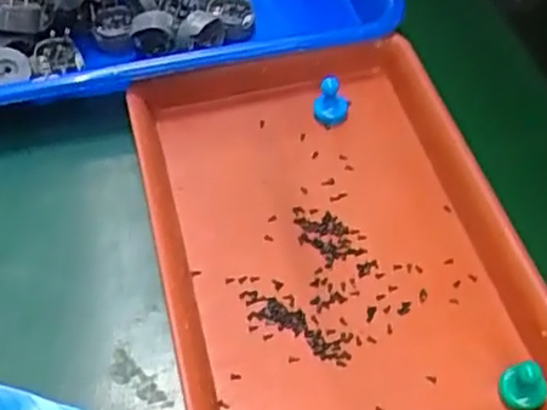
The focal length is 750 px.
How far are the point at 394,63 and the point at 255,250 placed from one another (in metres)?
0.15

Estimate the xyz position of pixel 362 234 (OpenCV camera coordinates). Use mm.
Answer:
(42, 14, 357)

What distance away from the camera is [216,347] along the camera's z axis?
1.051 ft

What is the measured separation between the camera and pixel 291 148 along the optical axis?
15.76 inches

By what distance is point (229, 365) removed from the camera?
31.7 centimetres

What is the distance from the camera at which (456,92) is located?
51.9 cm

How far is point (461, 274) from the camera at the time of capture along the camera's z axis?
0.34 m

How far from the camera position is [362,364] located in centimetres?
31.6

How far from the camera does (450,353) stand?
0.32 meters

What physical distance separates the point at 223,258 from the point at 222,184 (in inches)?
2.05

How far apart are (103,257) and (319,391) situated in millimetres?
122

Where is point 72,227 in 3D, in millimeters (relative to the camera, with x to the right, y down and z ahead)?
(-100, 11, 373)

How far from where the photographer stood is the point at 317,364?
316 mm

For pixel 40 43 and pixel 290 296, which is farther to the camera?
pixel 40 43

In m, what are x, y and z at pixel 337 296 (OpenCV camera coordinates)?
(0.029, 0.041, 0.337)

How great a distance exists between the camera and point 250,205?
0.37 metres

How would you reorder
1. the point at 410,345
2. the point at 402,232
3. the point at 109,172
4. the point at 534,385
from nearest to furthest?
the point at 534,385
the point at 410,345
the point at 402,232
the point at 109,172

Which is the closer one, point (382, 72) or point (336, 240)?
point (336, 240)

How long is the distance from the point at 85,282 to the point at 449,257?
170mm

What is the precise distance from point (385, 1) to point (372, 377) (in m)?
0.22

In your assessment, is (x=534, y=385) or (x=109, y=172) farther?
(x=109, y=172)

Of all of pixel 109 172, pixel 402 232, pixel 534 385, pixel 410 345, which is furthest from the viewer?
pixel 109 172

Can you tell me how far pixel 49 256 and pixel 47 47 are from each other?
12.6 cm
